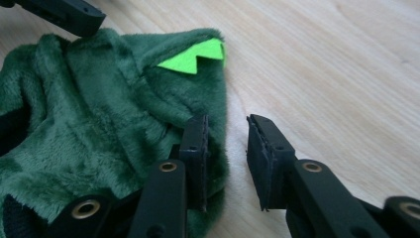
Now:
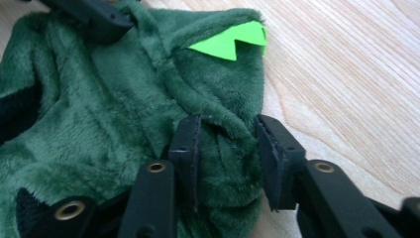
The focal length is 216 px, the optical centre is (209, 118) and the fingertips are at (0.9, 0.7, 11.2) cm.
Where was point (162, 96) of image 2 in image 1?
[135, 109]
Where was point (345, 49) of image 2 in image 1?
[300, 55]
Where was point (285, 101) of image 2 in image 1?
[247, 106]
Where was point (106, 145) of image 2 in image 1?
[83, 154]
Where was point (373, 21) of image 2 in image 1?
[324, 29]
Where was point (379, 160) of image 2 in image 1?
[333, 153]
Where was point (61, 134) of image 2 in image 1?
[45, 148]
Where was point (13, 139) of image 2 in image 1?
[4, 155]
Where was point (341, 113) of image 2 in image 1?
[297, 113]
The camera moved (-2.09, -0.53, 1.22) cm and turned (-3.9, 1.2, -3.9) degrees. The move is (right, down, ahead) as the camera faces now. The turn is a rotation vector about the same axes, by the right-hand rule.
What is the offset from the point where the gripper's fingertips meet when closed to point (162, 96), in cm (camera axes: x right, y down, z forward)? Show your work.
Same point in image 1: (135, 109)
Lens distortion: small
Corrected for the turn = (135, 109) rotated by (3.9, -1.2, 3.9) degrees = (131, 89)
Disparity in x = 131 - 162 = -31 px
Pixels from centre = 131 - 209 = -78 px
Depth = (focal length × move right - pixels from centre × move ahead) / disparity = (216 × (-2.09) - (-78) × 1.22) / (-31) = (-451.44 - (-95.16)) / (-31) = -356.28 / (-31) = 11.5 cm
Right of the camera = (x - centre x) × depth / focal length = (162 - 209) × 11.5 / 216 = -2.5 cm
Down from the camera = (y - centre y) × depth / focal length = (96 - 118) × 11.5 / 216 = -1.2 cm
From the fingertips = (right, down, depth) - fingertips = (-2.5, -1.2, 11.5) - (0.9, 0.7, 11.2) = (-3.4, -1.9, 0.3) cm
Would the fingertips close on that exact spot? maybe
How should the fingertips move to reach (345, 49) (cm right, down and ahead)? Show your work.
Same point in image 1: (300, 55)
Lens distortion: small
Corrected for the turn = (300, 55) rotated by (3.9, -1.2, 3.9) degrees = (301, 46)
Disparity in x = 301 - 345 = -44 px
Pixels from centre = 301 - 209 = 92 px
Depth = (focal length × move right - pixels from centre × move ahead) / disparity = (216 × (-2.09) - 92 × 1.22) / (-44) = (-451.44 - 112.24) / (-44) = -563.68 / (-44) = 12.8 cm
Right of the camera = (x - centre x) × depth / focal length = (345 - 209) × 12.8 / 216 = 8.1 cm
Down from the camera = (y - centre y) × depth / focal length = (49 - 118) × 12.8 / 216 = -4.1 cm
From the fingertips = (right, down, depth) - fingertips = (8.1, -4.1, 12.8) - (0.9, 0.7, 11.2) = (7.2, -4.8, 1.6) cm
Would the fingertips close on that exact spot? no
